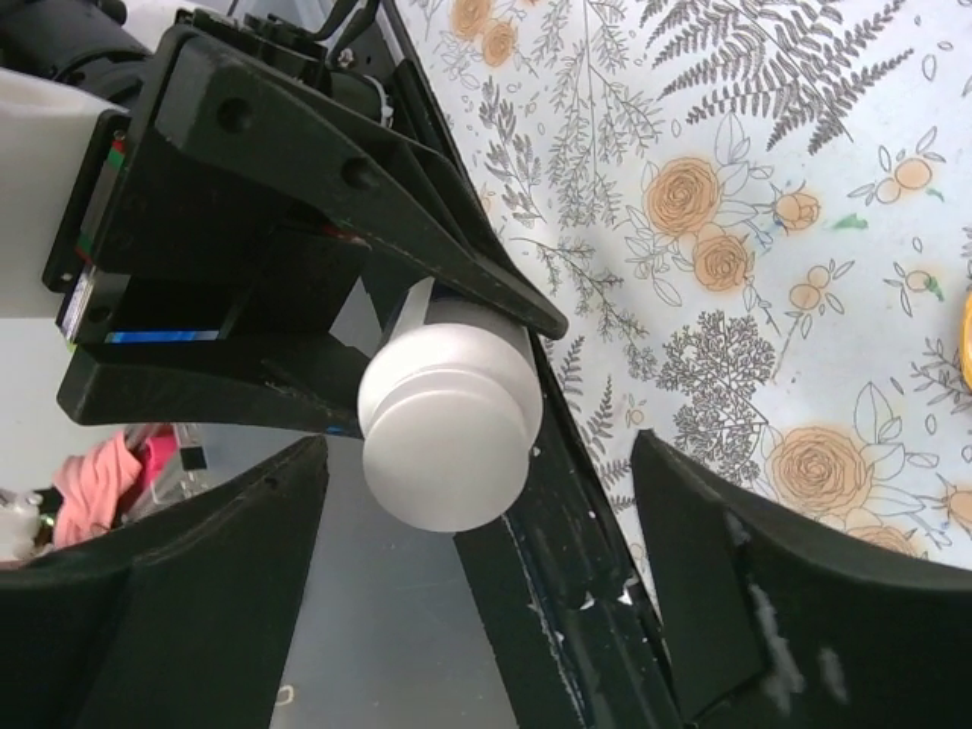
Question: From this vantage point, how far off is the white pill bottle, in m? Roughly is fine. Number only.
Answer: 0.13

